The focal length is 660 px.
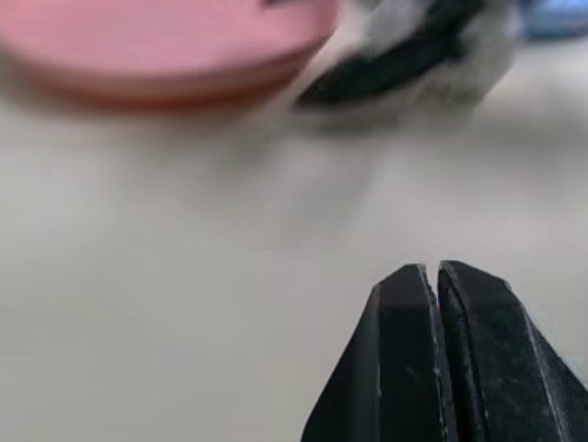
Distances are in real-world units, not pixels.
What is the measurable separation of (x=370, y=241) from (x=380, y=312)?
0.588 feet

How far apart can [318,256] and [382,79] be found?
0.088m

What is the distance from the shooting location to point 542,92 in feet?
1.162

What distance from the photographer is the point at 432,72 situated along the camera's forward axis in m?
0.291

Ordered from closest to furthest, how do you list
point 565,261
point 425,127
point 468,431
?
point 468,431, point 565,261, point 425,127

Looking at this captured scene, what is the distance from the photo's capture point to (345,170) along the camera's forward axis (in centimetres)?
29.5

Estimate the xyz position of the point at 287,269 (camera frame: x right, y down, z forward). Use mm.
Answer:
(-2, 18, 244)

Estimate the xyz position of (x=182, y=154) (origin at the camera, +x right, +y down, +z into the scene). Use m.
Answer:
(-0.049, -0.030, 0.301)

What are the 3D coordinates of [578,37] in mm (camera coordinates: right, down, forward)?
(186, -120, 411)

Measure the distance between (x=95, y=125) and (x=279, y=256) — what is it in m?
0.124

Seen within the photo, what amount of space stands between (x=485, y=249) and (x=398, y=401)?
0.201 meters

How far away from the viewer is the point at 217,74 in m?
0.313

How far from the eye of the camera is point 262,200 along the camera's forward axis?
0.906 ft

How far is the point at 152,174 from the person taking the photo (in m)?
0.290

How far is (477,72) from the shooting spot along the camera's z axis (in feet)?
1.057

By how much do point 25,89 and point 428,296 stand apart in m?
0.311

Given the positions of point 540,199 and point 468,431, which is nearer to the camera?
point 468,431

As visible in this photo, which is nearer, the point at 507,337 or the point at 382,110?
the point at 507,337

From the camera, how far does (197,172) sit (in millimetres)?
291

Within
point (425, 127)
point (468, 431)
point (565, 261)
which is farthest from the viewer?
point (425, 127)

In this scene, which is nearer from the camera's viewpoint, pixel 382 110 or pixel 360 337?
pixel 360 337

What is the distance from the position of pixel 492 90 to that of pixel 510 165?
7.1 cm

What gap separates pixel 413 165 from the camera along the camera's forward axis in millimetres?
298
